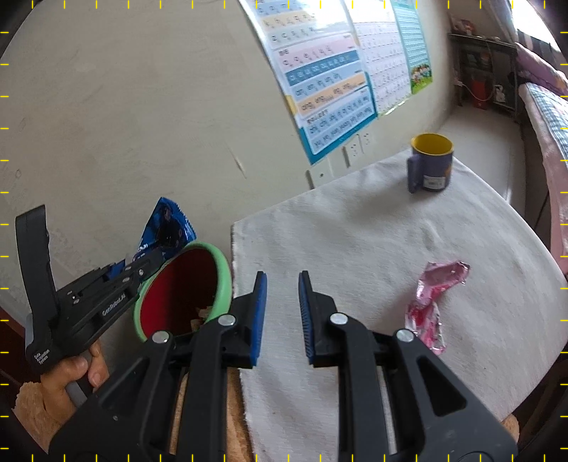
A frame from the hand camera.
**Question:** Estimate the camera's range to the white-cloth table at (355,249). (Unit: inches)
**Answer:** 12.8 inches

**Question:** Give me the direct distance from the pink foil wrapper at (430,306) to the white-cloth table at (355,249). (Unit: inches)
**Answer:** 5.9 inches

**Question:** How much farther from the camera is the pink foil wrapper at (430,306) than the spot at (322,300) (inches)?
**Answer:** 4.5 inches

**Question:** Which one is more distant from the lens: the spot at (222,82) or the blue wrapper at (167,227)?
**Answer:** the spot at (222,82)

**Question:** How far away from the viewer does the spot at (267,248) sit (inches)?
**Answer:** 15.6 inches

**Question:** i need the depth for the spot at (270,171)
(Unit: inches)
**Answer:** 22.4 inches

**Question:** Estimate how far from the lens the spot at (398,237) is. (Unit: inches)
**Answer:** 12.1 inches

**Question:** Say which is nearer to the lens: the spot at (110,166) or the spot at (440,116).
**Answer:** the spot at (110,166)

